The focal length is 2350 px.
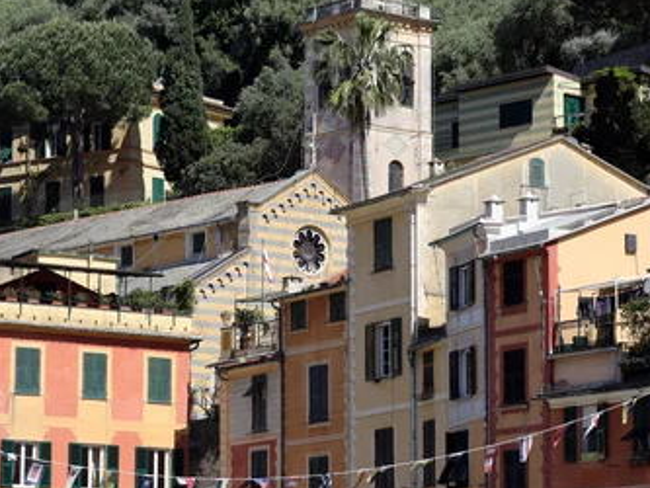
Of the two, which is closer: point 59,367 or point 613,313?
point 613,313

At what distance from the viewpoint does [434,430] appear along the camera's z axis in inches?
2775

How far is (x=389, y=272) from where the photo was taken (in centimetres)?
7423

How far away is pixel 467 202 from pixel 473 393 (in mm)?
9065

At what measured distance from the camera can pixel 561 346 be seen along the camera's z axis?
214ft

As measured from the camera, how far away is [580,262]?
6640 centimetres

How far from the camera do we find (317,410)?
76.3m

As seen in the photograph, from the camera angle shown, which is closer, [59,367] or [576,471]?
[576,471]

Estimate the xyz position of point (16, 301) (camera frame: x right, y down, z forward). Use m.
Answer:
(-10.42, 1.95, 79.34)

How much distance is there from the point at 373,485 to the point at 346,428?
8.15 ft

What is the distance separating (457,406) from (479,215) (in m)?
8.21

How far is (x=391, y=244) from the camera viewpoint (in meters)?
74.4

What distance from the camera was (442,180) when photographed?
74.7 m

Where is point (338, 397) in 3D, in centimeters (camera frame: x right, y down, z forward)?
(44, 490, 7541)

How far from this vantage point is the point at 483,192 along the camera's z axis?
76.6 metres

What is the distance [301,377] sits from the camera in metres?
77.2

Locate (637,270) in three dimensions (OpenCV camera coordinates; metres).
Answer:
(9.00, 0.76, 68.08)

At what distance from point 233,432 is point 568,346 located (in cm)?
1799

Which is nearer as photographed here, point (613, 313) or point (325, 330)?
point (613, 313)

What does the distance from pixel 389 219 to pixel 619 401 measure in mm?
14646

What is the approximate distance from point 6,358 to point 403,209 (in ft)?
48.3
